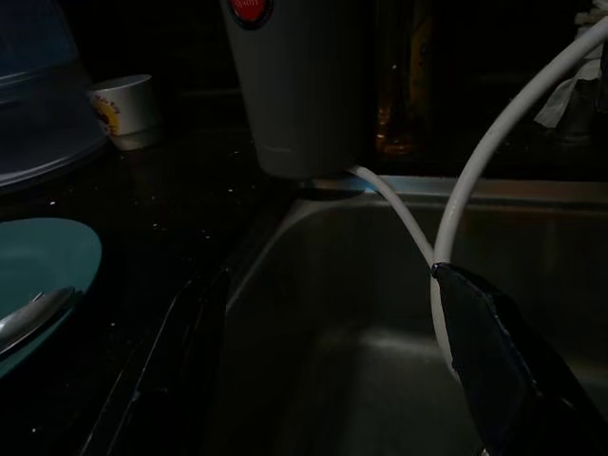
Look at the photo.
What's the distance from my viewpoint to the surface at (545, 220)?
339 mm

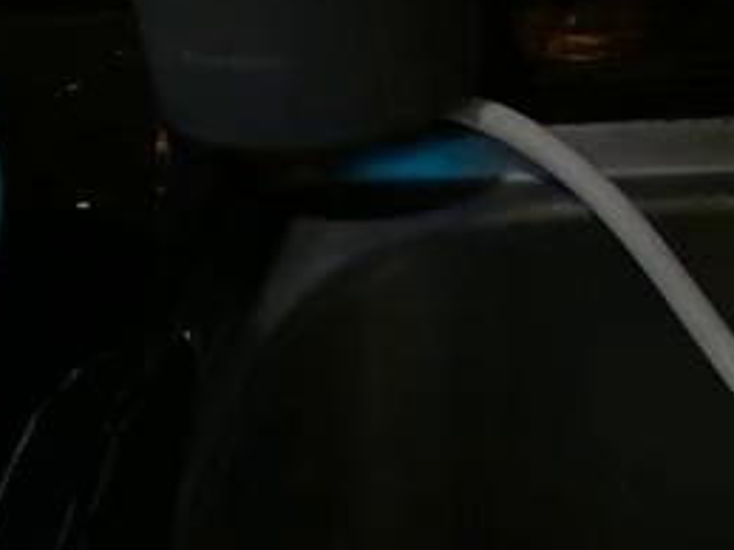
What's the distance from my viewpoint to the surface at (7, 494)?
80 mm

